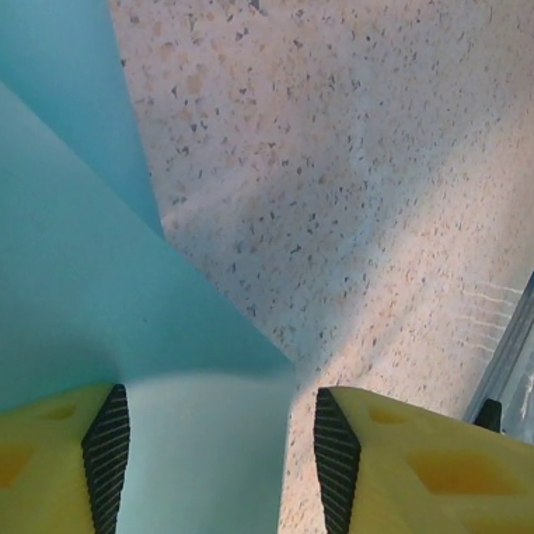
the blue paper near x=7, y=283 side-to-side offset from the gripper axis - left 3.2cm
hand-cam up/down offset from the tool axis to the blue paper near x=7, y=283 - up 2.6cm
